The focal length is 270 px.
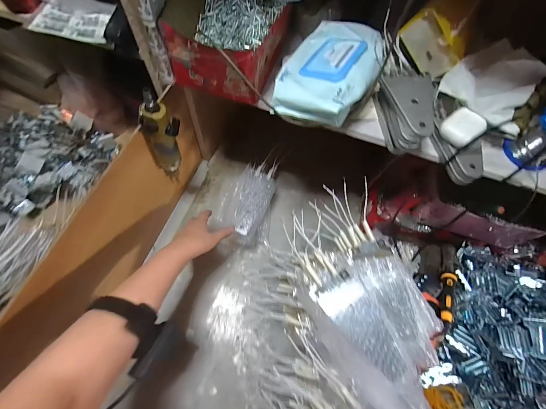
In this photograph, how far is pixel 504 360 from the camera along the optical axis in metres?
0.462

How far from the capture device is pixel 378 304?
1.203 ft

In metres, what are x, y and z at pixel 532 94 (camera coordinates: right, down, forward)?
(0.349, -0.149, 0.357)

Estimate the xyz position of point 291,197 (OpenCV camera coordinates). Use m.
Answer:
(0.047, -0.017, 0.666)

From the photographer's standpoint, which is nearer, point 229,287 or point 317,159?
point 229,287

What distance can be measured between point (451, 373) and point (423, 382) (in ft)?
0.174

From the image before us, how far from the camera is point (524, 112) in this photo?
1.212 feet

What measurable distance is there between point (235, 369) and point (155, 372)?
14.4 centimetres

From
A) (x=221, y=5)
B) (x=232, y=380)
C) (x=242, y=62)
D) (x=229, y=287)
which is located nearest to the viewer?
(x=242, y=62)

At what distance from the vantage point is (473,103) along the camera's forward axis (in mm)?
375

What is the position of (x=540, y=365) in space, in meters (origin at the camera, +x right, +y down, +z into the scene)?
(0.452, 0.272, 0.449)

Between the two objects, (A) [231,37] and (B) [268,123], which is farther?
(B) [268,123]

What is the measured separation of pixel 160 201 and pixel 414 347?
20.09 inches

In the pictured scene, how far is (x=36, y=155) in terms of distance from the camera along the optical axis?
21.97 inches

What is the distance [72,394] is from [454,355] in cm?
60.8

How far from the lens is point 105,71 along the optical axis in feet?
1.989

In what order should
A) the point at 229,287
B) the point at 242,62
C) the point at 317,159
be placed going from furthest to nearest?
1. the point at 317,159
2. the point at 229,287
3. the point at 242,62

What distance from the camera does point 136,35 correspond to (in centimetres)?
38.1

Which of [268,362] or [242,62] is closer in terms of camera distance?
[242,62]

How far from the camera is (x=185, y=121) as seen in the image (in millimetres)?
543

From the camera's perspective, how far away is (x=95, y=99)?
0.624 metres

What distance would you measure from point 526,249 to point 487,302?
7.53 inches

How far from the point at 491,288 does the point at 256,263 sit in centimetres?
47.0
